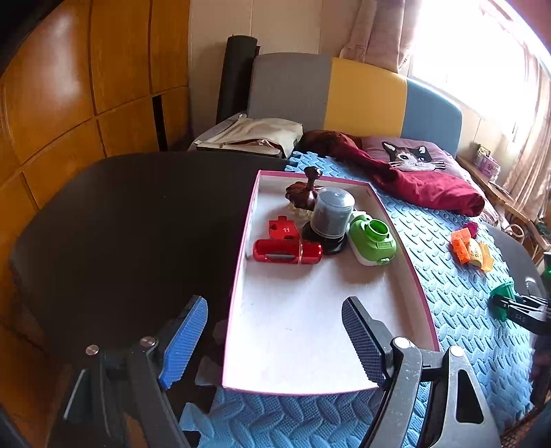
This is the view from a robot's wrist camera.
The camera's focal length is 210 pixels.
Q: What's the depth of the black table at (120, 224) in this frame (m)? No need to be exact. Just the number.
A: 0.29
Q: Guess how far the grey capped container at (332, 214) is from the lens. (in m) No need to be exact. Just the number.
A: 0.21
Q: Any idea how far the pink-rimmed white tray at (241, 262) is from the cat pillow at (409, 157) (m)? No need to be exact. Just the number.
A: 0.80
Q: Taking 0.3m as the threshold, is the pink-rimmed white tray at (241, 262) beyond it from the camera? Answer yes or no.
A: No.
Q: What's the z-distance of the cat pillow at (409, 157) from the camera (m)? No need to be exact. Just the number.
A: 0.65
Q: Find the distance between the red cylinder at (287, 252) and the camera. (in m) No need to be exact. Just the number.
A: 0.22
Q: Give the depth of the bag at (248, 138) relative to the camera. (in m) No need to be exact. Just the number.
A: 0.57
